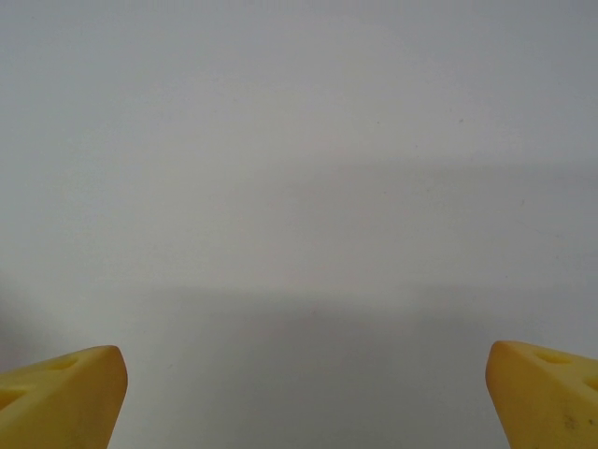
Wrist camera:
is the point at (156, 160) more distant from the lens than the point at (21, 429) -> yes
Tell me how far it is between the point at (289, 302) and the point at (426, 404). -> 6.5cm
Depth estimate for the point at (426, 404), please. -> Approximately 13.2cm.
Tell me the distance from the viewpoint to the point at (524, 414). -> Its depth is about 8.0cm.
